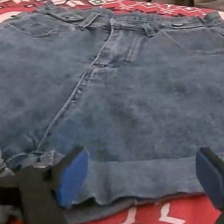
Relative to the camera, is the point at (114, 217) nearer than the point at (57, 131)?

Yes.

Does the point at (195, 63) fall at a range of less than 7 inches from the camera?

No.

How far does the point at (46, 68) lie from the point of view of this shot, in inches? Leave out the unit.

12.5

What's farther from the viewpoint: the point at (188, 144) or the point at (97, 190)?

point at (188, 144)

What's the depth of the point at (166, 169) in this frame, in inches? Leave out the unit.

8.0

